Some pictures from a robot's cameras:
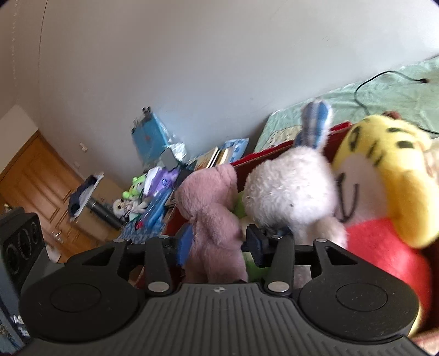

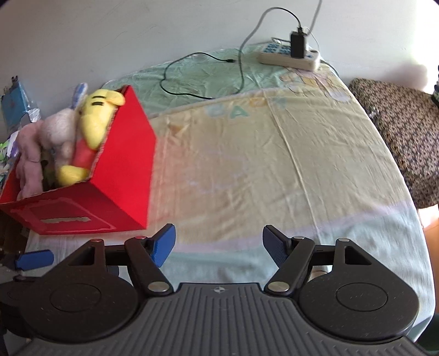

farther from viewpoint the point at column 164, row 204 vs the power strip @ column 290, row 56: The power strip @ column 290, row 56
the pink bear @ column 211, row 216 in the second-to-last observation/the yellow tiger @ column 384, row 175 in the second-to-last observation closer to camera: The yellow tiger
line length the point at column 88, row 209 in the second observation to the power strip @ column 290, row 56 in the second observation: 21.1 inches
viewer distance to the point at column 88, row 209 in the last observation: 8.5 inches
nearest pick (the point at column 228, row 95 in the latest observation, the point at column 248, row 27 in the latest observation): The point at column 228, row 95 in the latest observation
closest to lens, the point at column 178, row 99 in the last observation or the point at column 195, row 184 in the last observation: The point at column 195, row 184 in the last observation
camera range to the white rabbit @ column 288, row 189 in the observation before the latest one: 5.0 inches
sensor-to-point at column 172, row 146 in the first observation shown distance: 33.2 inches
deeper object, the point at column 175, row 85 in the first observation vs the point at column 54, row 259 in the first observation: The point at column 54, row 259 in the first observation
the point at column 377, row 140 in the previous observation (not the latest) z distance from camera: 3.9 inches
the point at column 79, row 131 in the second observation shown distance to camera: 8.9 inches
